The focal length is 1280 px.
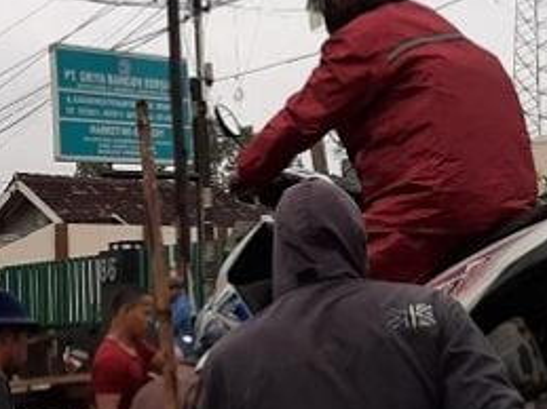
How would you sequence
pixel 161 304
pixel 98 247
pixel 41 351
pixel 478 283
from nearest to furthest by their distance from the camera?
pixel 478 283
pixel 161 304
pixel 41 351
pixel 98 247

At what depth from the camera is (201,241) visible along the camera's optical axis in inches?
576

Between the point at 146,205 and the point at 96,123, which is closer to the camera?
the point at 146,205

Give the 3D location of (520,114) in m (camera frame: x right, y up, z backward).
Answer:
(0.69, 0.25, -3.61)

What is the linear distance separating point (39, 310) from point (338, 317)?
14352mm

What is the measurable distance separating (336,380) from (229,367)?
262 millimetres

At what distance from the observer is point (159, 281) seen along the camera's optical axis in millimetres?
3844

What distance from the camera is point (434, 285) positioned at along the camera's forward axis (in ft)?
11.0

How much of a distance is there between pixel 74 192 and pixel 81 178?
5.08 ft

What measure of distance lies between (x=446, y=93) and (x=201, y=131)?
13448 millimetres

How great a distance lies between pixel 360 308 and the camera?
2.45 metres

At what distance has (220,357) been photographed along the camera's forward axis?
2593 millimetres

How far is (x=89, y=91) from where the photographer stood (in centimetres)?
1998

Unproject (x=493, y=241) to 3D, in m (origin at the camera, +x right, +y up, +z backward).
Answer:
(0.58, -0.10, -3.40)

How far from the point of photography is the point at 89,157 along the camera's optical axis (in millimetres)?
19903

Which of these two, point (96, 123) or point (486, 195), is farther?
point (96, 123)

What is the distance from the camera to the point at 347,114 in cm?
350

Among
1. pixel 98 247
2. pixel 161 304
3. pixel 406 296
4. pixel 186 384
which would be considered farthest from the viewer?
pixel 98 247

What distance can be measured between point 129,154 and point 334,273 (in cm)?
1780

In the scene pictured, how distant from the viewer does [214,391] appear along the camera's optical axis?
2.59 meters

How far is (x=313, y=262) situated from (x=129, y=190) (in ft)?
100

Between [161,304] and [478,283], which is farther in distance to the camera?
[161,304]

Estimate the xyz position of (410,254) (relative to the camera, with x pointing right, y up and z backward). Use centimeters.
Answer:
(36, -13, -342)
